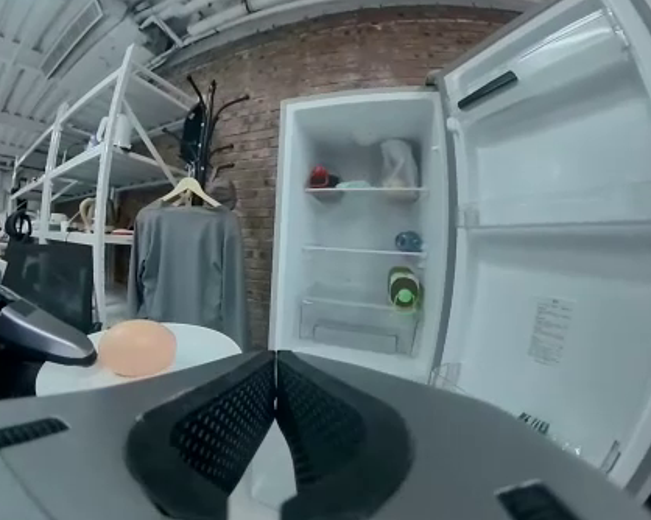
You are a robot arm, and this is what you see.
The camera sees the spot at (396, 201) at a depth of 100 centimeters.
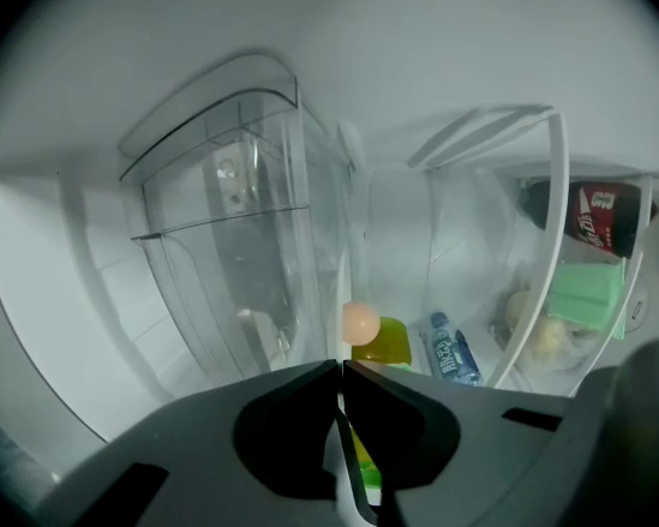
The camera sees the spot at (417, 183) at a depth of 32 centimeters.
